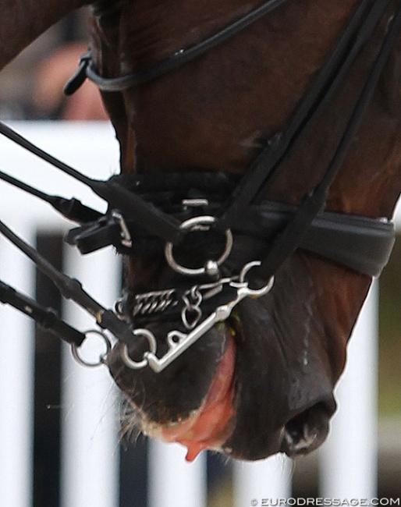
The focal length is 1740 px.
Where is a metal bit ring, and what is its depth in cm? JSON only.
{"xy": [194, 227], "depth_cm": 138.1}
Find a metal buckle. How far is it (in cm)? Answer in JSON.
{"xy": [122, 229], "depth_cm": 140.2}
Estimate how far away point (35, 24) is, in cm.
134.3
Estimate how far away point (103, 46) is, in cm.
145.2
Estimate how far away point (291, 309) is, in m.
1.410
